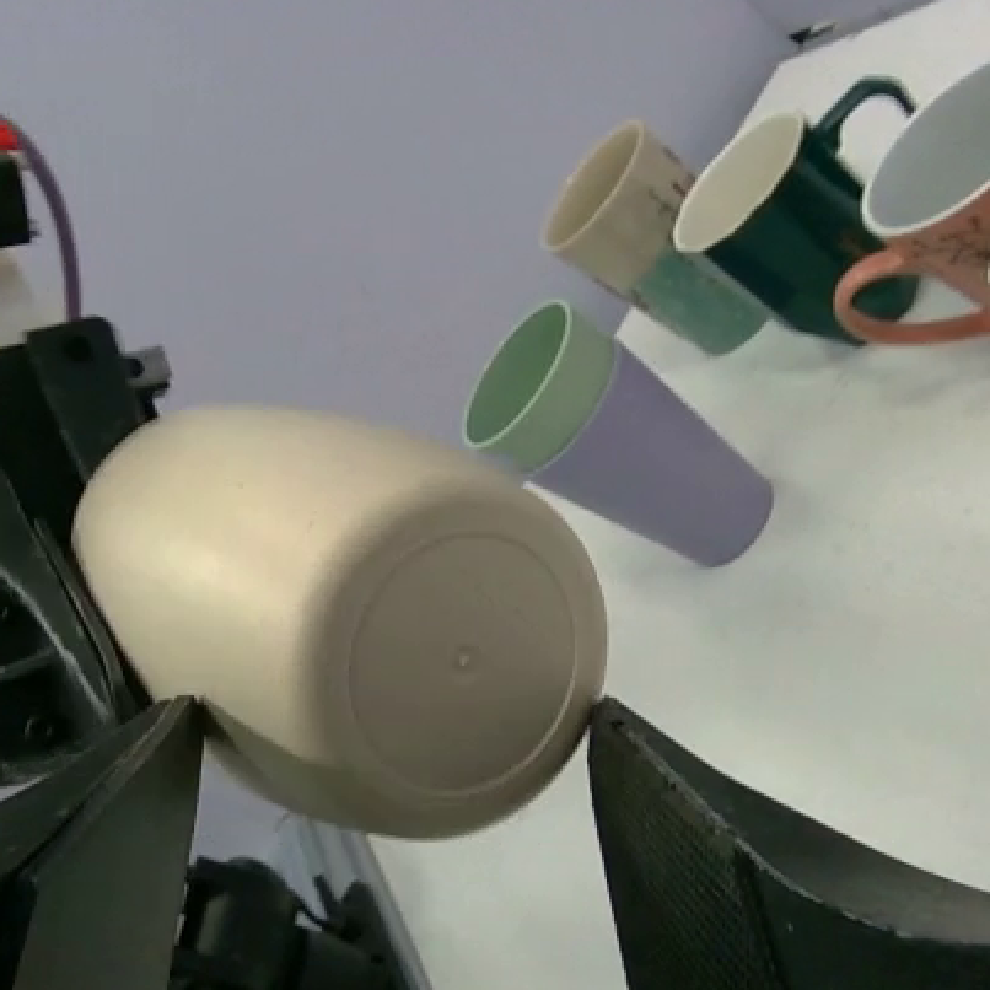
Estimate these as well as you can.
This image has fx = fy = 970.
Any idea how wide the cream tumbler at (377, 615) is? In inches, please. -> About 2.3 in.
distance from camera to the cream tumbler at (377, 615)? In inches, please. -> About 5.0 in from the camera.
